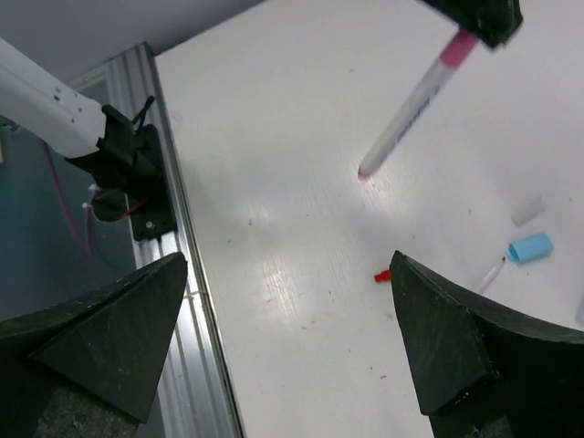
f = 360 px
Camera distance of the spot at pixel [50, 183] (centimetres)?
63.6

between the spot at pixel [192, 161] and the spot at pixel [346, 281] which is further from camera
spot at pixel [192, 161]

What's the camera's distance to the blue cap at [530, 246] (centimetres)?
40.3

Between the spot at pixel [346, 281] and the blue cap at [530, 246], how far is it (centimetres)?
21.5

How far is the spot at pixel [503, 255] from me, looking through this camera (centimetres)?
42.1

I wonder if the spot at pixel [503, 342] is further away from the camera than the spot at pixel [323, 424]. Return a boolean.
false

